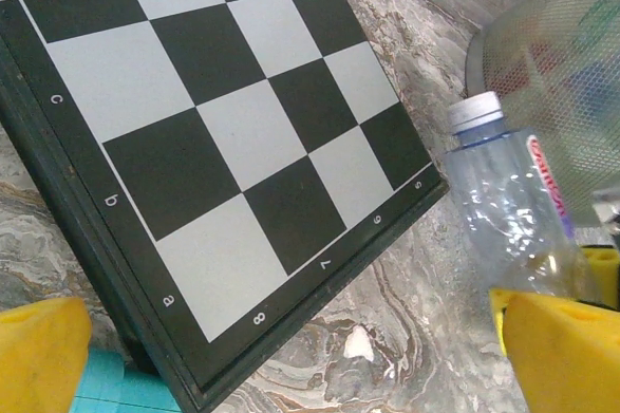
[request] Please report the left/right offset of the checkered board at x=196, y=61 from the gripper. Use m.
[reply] 0.041m to the left or so.
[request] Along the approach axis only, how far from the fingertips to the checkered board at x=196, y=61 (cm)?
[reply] The checkered board at x=196, y=61: 10.6cm.
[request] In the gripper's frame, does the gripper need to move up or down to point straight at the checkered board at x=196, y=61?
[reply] Shift up.
